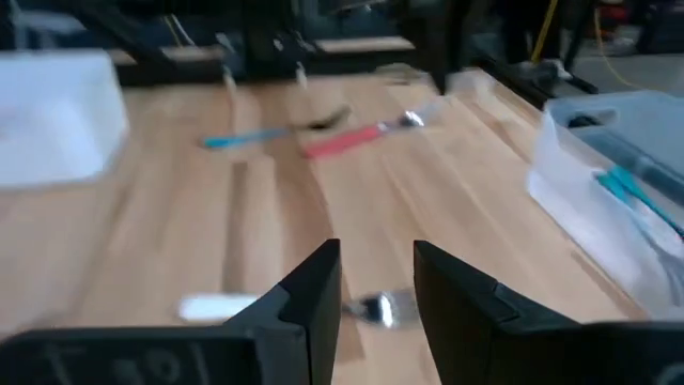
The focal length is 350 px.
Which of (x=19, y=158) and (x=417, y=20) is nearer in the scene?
(x=417, y=20)

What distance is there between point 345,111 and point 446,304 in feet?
1.331

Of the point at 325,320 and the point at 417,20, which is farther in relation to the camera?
the point at 417,20

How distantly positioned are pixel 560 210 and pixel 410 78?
34.1 cm

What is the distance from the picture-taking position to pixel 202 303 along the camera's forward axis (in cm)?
22.6

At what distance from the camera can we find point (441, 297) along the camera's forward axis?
0.261ft

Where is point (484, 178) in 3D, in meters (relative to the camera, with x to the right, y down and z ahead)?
(0.139, -0.015, 0.351)

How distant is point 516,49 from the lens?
2.815m

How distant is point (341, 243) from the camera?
0.915ft

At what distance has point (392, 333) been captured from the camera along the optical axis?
8.65 inches

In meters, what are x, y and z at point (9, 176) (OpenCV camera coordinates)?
(-0.321, -0.014, 0.324)

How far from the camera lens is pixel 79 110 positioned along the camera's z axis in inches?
11.70

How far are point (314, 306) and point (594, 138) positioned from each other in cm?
39.1

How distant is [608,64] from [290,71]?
3847mm

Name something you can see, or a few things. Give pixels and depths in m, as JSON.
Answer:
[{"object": "white fork", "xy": [373, 310], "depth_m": 0.231}]

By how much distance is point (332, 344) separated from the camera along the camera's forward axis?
86 mm

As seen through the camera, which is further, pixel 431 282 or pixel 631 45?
pixel 631 45

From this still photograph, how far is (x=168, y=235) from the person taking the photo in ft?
0.922
